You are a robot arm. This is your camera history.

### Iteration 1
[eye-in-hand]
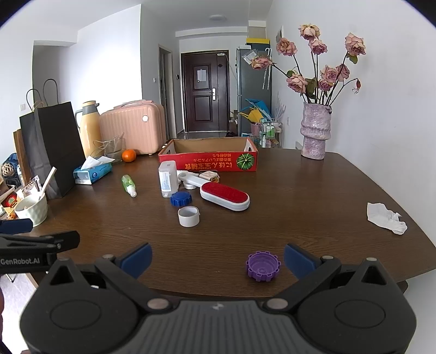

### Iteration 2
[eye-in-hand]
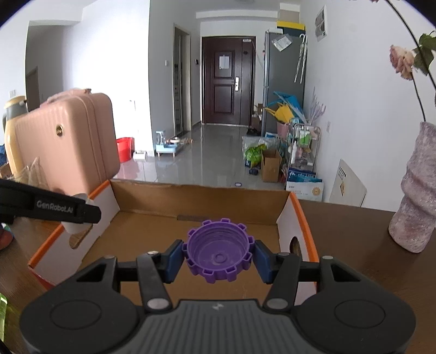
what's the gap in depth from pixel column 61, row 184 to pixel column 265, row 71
approximately 193.4 centimeters
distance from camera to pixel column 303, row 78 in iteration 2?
approximately 220.5 centimeters
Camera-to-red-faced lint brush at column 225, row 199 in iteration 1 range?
approximately 47.2 centimeters
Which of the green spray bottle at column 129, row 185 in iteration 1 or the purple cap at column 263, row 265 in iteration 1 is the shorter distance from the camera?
the purple cap
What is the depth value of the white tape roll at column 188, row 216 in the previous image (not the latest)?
approximately 41.3 centimeters
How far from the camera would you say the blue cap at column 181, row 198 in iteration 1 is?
approximately 50.1 centimeters
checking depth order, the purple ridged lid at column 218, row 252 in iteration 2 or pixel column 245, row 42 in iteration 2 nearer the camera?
the purple ridged lid at column 218, row 252 in iteration 2
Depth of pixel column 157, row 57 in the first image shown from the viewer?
approximately 298.8 centimeters
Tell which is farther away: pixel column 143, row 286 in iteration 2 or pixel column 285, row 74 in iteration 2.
pixel column 285, row 74 in iteration 2
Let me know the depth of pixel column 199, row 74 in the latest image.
approximately 394.1 centimeters
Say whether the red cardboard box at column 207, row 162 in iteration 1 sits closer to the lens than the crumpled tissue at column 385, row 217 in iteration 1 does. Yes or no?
no
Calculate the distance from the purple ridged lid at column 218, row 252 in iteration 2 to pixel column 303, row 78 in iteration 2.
approximately 286.6 centimeters
